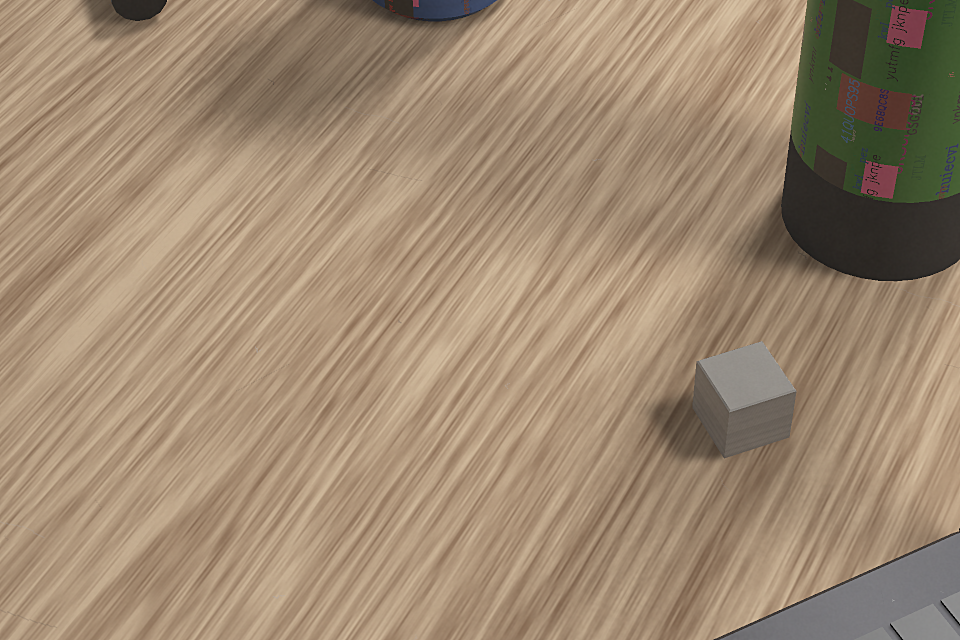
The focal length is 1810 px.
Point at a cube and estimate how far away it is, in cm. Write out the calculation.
Position in the image: (743, 399)
Edge pixels: (729, 351), (759, 446)
Apparent size = √((759 - 729)² + (446 - 351)²) = 100 px
Actual size ≈ 3.4 cm
Distance = focal length × actual size / apparent size = 1810 × 3.4 / 100 = 61.5 cm
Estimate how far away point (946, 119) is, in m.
0.626
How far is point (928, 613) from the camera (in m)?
0.562
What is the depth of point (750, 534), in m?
0.601
